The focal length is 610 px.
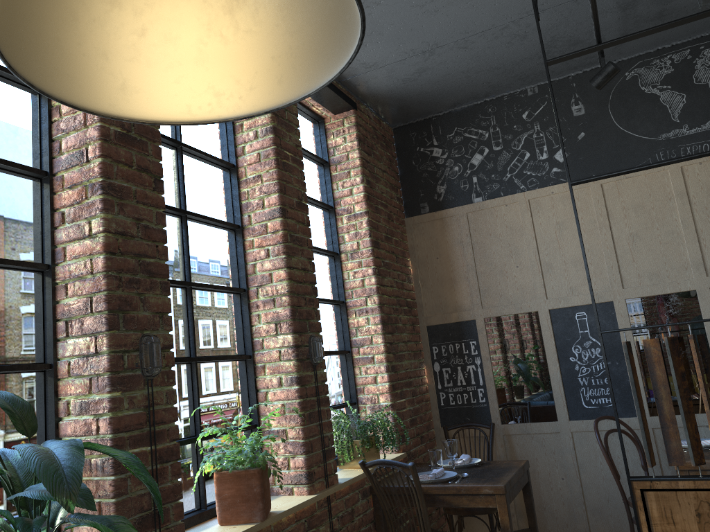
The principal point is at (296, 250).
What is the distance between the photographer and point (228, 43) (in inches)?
45.3

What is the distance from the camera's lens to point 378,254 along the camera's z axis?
14.0 feet

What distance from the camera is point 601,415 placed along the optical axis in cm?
409

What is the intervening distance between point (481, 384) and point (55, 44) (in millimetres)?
4130

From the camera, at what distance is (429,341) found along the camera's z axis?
4726mm

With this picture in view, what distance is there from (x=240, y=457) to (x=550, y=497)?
274 centimetres

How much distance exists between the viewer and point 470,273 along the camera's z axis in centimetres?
463

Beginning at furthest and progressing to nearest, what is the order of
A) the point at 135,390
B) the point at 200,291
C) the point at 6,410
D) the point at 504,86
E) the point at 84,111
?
the point at 504,86, the point at 200,291, the point at 135,390, the point at 6,410, the point at 84,111

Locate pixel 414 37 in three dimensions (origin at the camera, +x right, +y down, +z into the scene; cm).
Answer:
(72, -131, 374)

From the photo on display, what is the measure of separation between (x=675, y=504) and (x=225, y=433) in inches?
73.4

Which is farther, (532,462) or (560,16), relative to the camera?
(532,462)

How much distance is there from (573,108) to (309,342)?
2.79 m

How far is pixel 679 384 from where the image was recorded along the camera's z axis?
2.43 m

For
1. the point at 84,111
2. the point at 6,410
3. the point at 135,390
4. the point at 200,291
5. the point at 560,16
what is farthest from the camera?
the point at 560,16

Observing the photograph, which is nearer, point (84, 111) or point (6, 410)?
point (84, 111)

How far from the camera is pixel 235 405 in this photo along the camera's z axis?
9.77 feet

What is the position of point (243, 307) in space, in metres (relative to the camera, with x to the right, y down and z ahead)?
(-0.28, 0.30, 3.17)

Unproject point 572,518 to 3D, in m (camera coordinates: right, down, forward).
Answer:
(1.85, 1.80, 4.10)

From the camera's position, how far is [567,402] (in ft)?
13.8

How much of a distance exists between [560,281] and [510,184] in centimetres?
81

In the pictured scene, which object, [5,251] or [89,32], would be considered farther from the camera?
[5,251]

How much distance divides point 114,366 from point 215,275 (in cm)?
112

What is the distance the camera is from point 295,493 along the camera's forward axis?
291 cm
